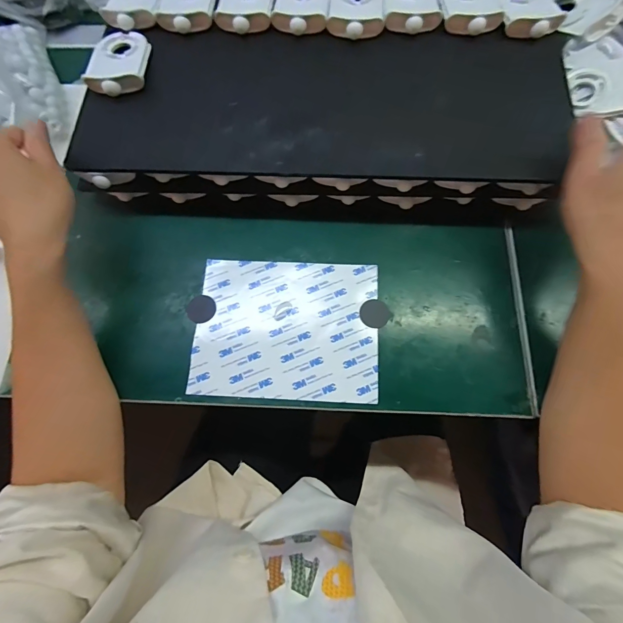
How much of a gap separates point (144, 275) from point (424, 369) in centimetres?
29.7

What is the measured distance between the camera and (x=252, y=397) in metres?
0.316

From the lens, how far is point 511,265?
13.91 inches

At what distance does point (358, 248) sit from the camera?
0.362 meters

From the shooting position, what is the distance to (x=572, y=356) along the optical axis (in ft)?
0.914

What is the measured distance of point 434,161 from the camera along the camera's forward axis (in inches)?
13.48

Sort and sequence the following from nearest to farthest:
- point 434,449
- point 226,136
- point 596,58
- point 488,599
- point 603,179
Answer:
point 488,599 < point 603,179 < point 226,136 < point 596,58 < point 434,449

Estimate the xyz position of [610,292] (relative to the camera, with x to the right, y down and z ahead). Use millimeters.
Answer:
(220, -14, 254)

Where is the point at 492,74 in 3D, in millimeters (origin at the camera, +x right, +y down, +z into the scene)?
(191, -251, 366)

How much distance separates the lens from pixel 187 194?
37.5 cm

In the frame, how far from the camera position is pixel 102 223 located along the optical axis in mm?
378

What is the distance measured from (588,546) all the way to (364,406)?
18.0 centimetres

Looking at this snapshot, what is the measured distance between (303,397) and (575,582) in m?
0.224

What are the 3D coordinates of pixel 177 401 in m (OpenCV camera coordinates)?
(-0.123, 0.083, 0.316)

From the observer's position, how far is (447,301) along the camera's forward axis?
341 millimetres

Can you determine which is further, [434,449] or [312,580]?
[434,449]

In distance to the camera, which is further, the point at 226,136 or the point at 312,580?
the point at 226,136

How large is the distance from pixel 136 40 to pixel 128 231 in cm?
21.0

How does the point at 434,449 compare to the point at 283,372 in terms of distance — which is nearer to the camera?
the point at 283,372

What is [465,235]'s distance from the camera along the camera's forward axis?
0.366 metres

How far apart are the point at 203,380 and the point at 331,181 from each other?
8.94 inches

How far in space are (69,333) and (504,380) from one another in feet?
1.236

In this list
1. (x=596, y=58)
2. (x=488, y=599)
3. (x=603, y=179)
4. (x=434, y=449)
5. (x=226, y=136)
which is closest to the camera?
(x=488, y=599)
